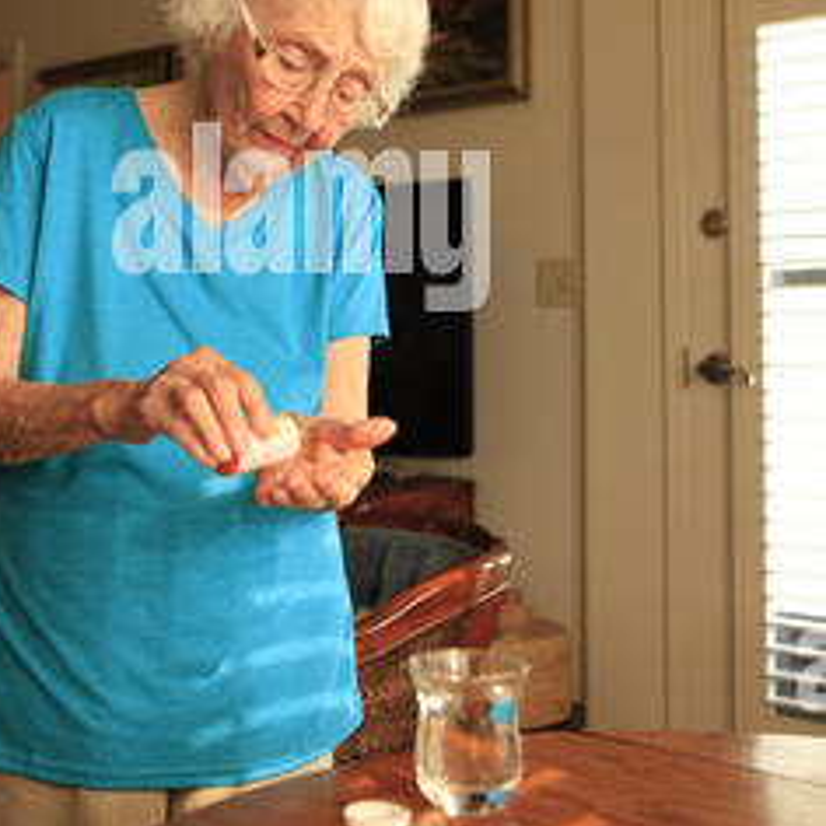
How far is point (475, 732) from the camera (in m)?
0.948
